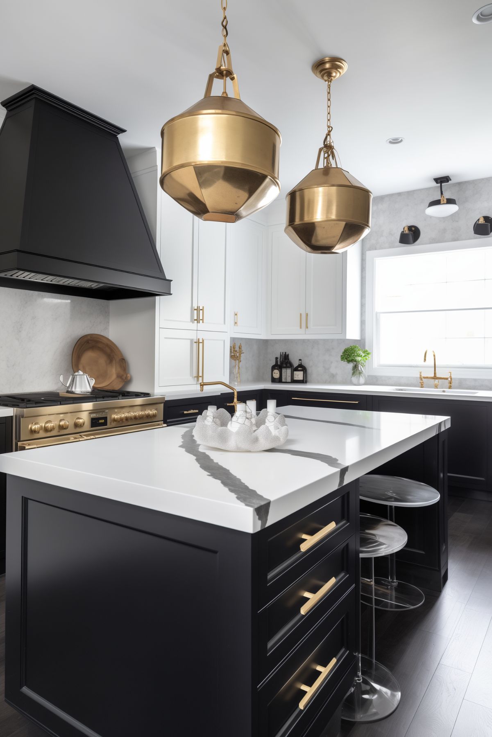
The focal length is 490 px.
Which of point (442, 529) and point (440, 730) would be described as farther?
point (442, 529)

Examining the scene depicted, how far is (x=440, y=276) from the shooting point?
475 cm

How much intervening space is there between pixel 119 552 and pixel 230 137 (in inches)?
42.4

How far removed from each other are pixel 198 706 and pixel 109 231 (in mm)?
2819

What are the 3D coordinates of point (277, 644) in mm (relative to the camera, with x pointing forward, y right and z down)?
(1099, 71, 622)

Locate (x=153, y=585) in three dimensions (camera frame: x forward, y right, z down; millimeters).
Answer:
(1171, -222, 523)

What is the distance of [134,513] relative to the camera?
119 cm

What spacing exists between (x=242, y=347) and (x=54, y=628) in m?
4.17

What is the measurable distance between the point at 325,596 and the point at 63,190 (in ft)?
8.89

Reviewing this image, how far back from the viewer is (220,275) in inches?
169

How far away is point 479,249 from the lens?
4.46 metres

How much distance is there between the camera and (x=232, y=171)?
4.09 ft

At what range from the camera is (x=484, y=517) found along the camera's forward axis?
360cm

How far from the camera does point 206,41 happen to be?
98.0 inches

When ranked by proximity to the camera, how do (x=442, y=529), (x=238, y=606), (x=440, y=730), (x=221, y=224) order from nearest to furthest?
(x=238, y=606), (x=440, y=730), (x=442, y=529), (x=221, y=224)

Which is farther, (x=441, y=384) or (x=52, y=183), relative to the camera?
(x=441, y=384)

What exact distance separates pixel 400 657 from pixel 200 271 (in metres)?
3.07

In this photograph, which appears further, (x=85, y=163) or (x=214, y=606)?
(x=85, y=163)

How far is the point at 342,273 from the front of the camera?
4.77 meters

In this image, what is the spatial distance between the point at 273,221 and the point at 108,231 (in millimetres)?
2348

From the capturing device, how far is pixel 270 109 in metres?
3.18

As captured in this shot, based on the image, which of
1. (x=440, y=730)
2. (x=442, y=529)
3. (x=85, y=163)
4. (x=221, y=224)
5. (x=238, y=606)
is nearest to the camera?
(x=238, y=606)

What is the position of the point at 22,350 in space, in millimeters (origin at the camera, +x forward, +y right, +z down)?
(3387, -1551, -125)
